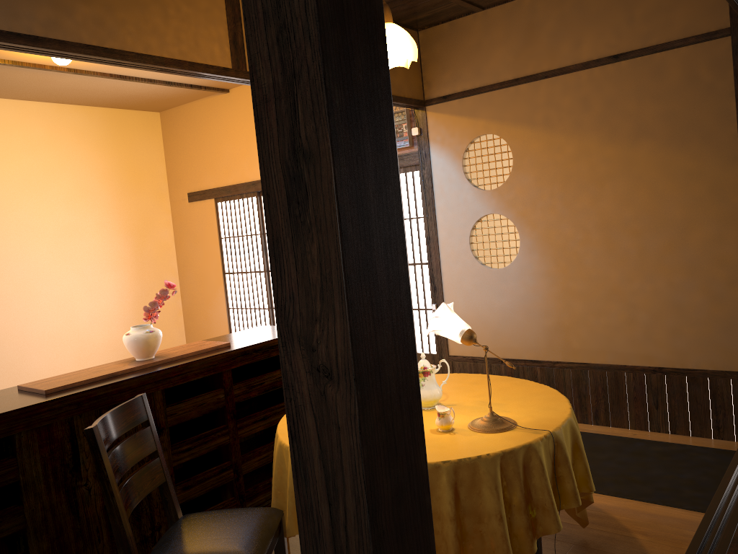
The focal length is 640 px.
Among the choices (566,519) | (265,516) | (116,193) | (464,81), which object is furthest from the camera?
(116,193)

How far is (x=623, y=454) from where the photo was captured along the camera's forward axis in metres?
3.91

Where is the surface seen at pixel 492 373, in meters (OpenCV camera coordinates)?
(0.96, 0.89, 4.94)

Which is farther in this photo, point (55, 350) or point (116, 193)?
point (116, 193)

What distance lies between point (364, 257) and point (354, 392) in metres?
0.13

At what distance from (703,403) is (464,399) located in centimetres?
198

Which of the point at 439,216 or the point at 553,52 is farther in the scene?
the point at 439,216

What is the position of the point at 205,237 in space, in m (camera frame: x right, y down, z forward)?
(-1.79, -0.23, 6.98)

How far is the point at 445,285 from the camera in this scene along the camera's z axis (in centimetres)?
513

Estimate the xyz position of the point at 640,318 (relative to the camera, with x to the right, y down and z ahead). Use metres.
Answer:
(1.79, 0.40, 4.22)

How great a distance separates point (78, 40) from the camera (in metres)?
2.87

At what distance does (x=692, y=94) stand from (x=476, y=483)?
9.53 ft

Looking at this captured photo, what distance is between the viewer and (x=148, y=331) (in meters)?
3.16

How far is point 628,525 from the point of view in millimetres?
3053

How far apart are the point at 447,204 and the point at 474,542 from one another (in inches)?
123

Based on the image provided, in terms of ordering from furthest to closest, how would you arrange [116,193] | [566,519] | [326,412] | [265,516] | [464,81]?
[116,193] → [464,81] → [566,519] → [265,516] → [326,412]

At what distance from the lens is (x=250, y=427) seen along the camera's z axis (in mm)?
3430

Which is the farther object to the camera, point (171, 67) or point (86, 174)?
point (86, 174)

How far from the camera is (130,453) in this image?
2.43 meters

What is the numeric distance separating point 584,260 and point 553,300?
370 millimetres

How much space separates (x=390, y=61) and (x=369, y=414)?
2.41 meters

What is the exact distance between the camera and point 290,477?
252cm

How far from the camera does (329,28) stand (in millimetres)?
622
